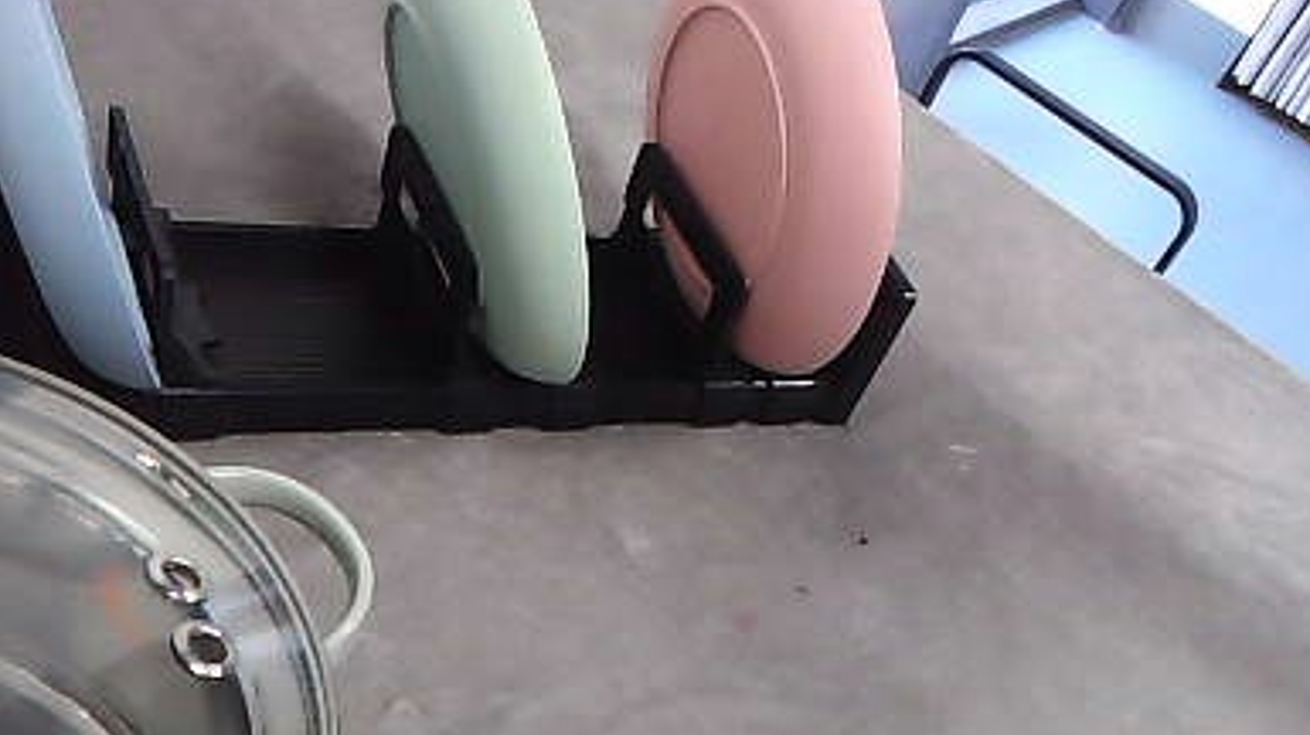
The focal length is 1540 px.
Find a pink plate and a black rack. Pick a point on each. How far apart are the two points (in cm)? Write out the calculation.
Pink plate: pixel (770, 83), depth ≈ 63.1 cm
Black rack: pixel (287, 324), depth ≈ 67.9 cm
Difference in the image plane ≈ 22.5 cm
Depth difference = 67.9 − 63.1 = 4.8 cm
Total distance = √(difference in the image plane² + depth difference²) = √(22.5² + 4.8²) = 23.0 cm
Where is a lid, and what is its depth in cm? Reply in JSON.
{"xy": [113, 672], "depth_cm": 44.5}
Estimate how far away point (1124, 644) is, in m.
0.709
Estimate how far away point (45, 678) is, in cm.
46.0
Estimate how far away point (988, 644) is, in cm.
68.1
